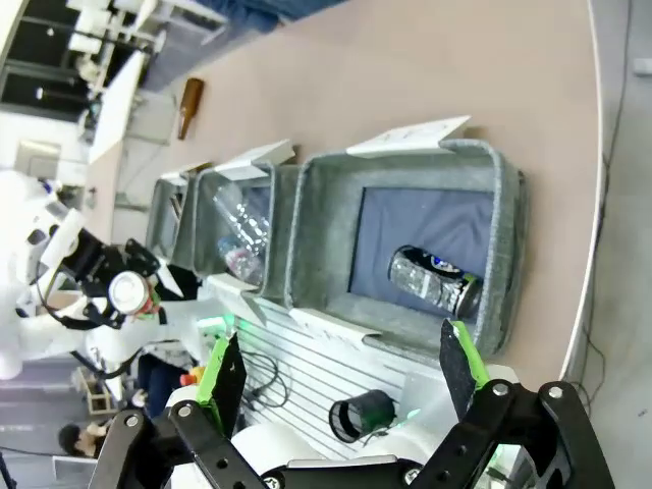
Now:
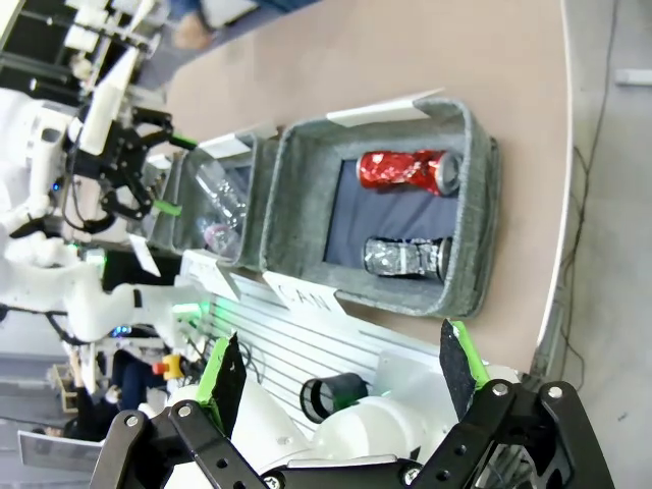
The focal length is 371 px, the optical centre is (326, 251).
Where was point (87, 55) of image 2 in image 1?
[92, 57]
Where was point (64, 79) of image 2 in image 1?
[71, 82]
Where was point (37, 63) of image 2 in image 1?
[42, 68]
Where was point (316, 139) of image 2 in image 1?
[335, 167]
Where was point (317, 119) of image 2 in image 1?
[336, 153]
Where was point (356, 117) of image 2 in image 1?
[377, 152]
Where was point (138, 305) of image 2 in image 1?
[163, 322]
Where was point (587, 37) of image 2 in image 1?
[602, 25]
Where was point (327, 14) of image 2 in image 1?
[338, 23]
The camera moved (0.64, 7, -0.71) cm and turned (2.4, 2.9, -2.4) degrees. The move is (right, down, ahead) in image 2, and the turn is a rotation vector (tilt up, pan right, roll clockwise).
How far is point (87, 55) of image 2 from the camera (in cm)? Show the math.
In image 1: (92, 57)
Lens distortion: too large to triangulate
Depth by eye ~ 421.1 cm
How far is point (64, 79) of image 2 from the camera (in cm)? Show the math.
In image 1: (71, 82)
Lens distortion: too large to triangulate
Depth by eye ~ 463.6 cm
